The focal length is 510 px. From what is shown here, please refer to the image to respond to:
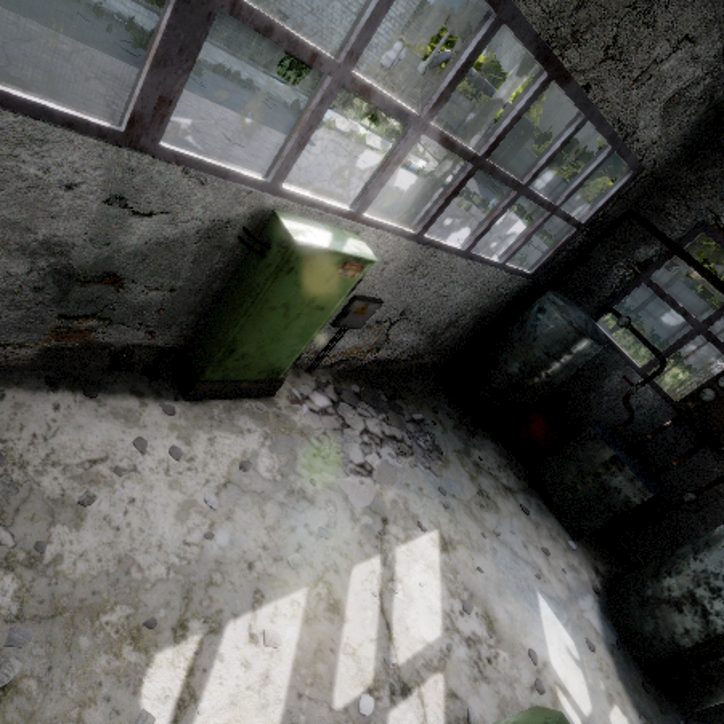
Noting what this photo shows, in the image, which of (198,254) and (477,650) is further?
(477,650)

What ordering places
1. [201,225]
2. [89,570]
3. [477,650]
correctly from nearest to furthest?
[89,570]
[201,225]
[477,650]

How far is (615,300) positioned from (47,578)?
10.1 metres

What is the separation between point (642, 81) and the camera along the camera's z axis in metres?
6.95

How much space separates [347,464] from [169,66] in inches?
202

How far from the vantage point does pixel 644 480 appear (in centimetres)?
915

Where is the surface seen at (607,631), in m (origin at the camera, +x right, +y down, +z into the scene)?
(3.77, 4.20, 8.29)

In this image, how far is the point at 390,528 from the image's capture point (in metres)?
6.77

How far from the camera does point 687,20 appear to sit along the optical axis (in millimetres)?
6460

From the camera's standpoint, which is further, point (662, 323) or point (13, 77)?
point (662, 323)

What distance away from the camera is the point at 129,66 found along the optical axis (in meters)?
12.9

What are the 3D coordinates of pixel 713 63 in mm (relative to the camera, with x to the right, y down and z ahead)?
(4805, -4110, 7554)

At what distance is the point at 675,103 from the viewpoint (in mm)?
7844

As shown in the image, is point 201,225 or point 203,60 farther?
point 203,60

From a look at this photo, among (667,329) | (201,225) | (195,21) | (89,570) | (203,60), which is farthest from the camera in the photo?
(667,329)

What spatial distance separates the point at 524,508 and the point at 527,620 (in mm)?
2347

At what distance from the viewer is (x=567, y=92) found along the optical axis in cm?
634

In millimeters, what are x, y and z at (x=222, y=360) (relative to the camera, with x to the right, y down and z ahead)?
(-1635, -12, 5830)

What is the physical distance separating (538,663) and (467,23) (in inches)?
2392

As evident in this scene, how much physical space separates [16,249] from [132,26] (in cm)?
1459

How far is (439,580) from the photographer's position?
6.67 meters

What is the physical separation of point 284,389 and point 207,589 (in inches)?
130

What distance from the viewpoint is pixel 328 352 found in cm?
797
